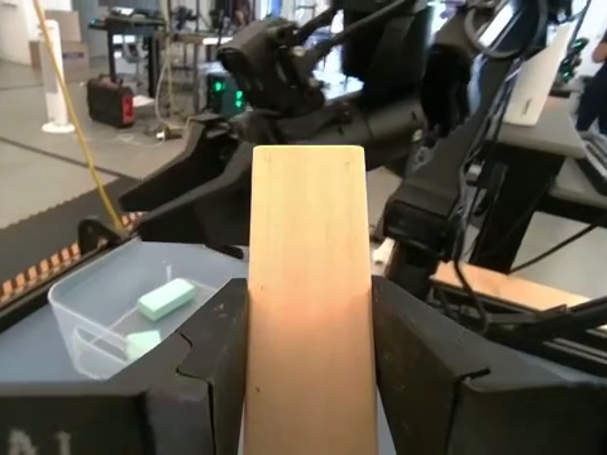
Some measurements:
Taking 7000 millimeters as the threshold, is the spot at pixel <113, 19> beyond it from the camera? Answer: nope
Taking 58 millimeters as the threshold, is the long salmon-orange wooden bar at <310, 291> beyond it from the camera? Answer: yep
Taking 100 millimeters as the threshold, is the spot at pixel <211, 412> beyond it from the camera? Answer: nope
Taking 120 millimeters as the threshold, is the spot at pixel <393, 66> beyond it from the camera? Answer: yep
Taking 1400 millimeters as the threshold, is the spot at pixel <57, 109> beyond it from the camera? Answer: yep
Taking 60 millimeters as the threshold, is the spot at pixel <238, 316> beyond it from the camera? Answer: yep
